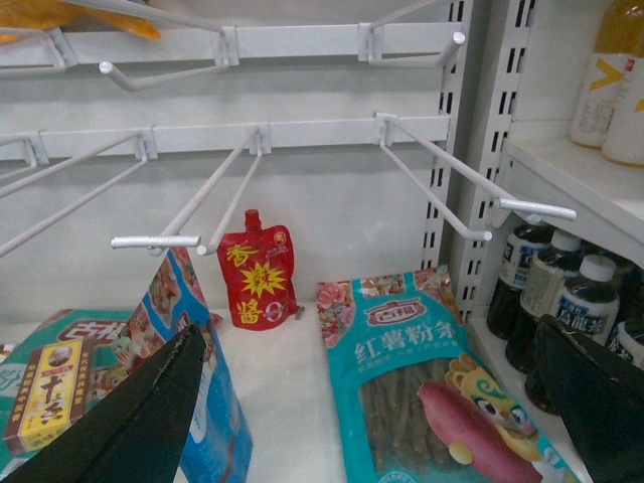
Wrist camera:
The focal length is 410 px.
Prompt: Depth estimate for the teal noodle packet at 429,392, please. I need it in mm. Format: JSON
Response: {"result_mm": 410}

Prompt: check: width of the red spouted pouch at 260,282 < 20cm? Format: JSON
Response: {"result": true}

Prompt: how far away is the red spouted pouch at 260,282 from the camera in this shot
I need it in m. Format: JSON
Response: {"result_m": 0.540}

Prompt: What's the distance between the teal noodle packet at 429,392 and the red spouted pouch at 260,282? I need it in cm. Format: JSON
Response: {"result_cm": 25.5}

